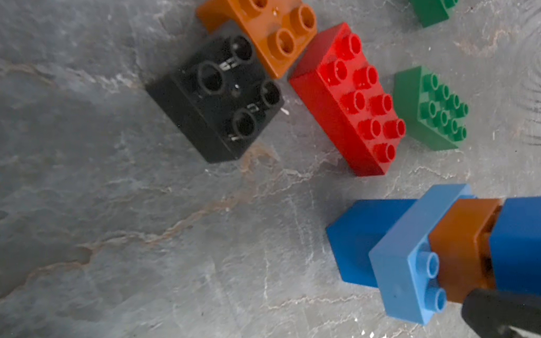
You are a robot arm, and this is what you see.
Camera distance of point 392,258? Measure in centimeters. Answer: 13.0 centimeters
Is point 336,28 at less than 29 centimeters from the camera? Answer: Yes
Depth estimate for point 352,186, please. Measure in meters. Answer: 0.192 meters
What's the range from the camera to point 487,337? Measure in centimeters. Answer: 11.1 centimeters
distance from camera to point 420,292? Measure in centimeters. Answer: 12.7 centimeters
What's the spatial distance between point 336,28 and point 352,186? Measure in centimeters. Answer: 7.4 centimeters
